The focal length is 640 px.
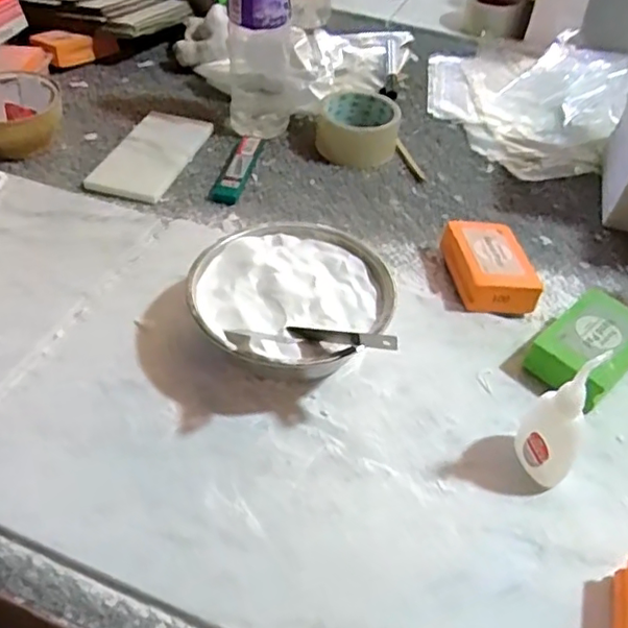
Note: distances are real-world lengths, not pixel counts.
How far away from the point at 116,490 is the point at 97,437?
0.04 m

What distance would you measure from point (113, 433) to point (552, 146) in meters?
0.58

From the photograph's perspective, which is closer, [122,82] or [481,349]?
[481,349]

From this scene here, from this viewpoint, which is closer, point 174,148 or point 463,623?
point 463,623

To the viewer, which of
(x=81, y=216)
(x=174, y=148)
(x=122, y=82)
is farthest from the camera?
(x=122, y=82)

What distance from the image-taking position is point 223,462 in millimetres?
410

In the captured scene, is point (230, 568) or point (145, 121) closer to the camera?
point (230, 568)

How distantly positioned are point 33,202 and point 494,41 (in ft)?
2.21

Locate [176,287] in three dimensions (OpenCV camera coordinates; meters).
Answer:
(-0.112, -0.022, 0.518)

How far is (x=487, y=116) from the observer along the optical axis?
77.6 centimetres

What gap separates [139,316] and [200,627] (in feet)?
0.78

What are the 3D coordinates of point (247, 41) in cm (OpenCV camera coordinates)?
(-7.5, -31.0, 72.2)

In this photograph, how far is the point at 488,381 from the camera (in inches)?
18.72

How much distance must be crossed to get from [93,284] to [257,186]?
0.20 meters

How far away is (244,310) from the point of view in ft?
1.47

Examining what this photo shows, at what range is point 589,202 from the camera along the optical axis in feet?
2.20

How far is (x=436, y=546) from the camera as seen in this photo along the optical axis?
38.1cm

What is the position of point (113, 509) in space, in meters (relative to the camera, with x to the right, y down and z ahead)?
(-0.122, 0.118, 0.385)

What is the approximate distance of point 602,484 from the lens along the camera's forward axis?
0.42 metres

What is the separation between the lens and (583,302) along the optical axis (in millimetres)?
496

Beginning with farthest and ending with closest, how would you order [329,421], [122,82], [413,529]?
1. [122,82]
2. [329,421]
3. [413,529]

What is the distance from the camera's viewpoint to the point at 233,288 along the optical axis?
0.46 meters

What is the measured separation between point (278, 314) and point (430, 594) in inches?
8.02
